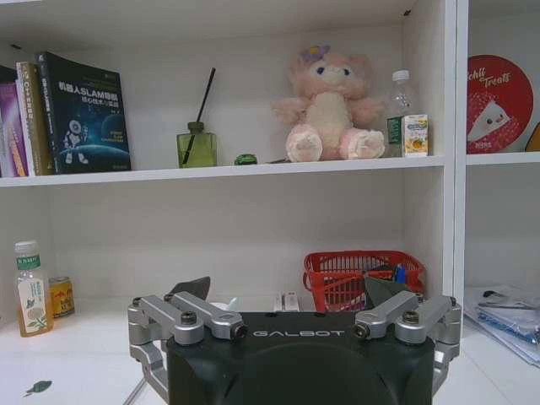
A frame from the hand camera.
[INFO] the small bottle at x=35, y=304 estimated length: 20.7 cm
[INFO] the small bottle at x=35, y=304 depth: 71.6 cm
